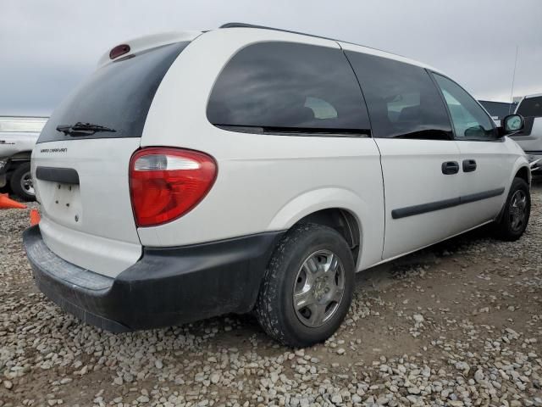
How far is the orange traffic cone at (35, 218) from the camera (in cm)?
297.3
